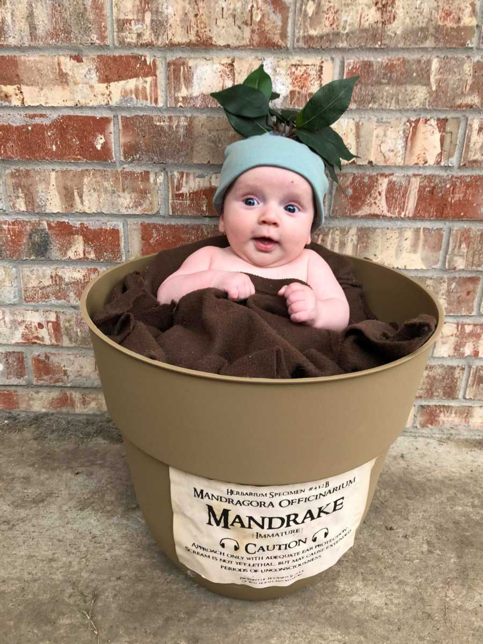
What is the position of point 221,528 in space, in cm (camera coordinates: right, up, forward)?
(-3, -28, 70)

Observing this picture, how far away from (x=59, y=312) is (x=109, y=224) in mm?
233

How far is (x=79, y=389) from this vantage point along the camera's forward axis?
122 centimetres

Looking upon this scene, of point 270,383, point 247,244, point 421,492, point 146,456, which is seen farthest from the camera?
point 421,492

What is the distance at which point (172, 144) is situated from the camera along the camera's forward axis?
100 centimetres

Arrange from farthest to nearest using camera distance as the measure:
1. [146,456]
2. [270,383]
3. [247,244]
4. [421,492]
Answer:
[421,492] > [247,244] > [146,456] > [270,383]

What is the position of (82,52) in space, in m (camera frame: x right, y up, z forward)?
(-0.29, 0.50, 0.95)

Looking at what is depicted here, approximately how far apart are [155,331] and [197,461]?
235 millimetres

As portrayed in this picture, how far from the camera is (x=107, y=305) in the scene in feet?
2.82

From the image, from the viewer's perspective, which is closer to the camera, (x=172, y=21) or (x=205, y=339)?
(x=205, y=339)

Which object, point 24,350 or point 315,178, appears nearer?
point 315,178

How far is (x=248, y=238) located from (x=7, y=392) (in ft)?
2.41

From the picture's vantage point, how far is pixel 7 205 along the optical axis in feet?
3.47

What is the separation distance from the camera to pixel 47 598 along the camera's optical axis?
80 centimetres

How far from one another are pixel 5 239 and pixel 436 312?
862mm

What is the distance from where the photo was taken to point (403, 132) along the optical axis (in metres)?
0.97

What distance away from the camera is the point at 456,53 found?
3.04 ft

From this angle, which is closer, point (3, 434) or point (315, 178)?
point (315, 178)

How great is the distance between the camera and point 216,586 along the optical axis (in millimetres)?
793

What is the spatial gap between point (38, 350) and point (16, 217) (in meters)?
0.31

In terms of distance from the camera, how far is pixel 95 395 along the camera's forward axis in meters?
1.22

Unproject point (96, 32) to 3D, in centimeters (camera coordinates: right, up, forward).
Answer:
(-26, 52, 94)

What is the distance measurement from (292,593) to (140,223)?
2.41 ft
